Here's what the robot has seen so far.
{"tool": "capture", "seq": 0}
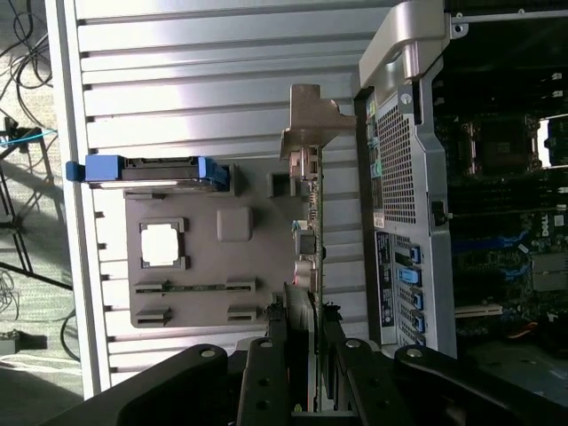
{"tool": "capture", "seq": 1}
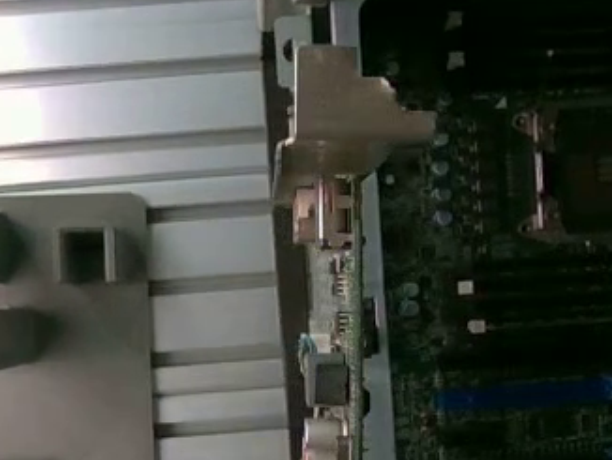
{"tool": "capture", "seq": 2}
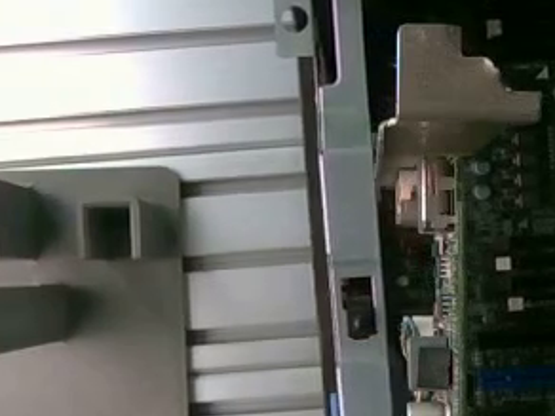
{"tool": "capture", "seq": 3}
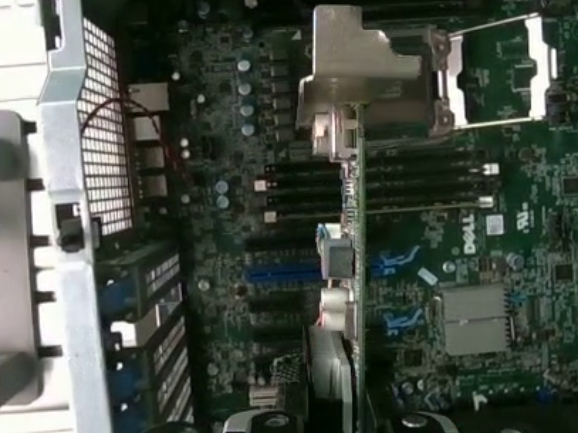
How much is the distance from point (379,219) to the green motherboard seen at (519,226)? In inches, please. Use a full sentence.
From point (379,219) to the green motherboard seen at (519,226) it is 3.7 inches.
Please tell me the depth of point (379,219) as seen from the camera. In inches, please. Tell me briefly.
The distance between the lens and point (379,219) is 14.7 inches.
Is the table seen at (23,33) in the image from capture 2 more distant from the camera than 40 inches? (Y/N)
N.
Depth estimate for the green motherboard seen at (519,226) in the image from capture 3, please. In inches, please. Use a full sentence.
Judging by eye, the green motherboard seen at (519,226) in the image from capture 3 is 14.7 inches from the camera.
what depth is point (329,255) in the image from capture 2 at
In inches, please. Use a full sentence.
Point (329,255) in the image from capture 2 is at a depth of 9.3 inches.
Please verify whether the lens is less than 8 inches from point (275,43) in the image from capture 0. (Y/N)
N.
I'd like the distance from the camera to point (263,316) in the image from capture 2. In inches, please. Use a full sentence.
The range from the camera to point (263,316) in the image from capture 2 is 16.0 inches.
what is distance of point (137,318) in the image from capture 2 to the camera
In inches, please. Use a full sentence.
The camera sees point (137,318) in the image from capture 2 at a depth of 16.2 inches.
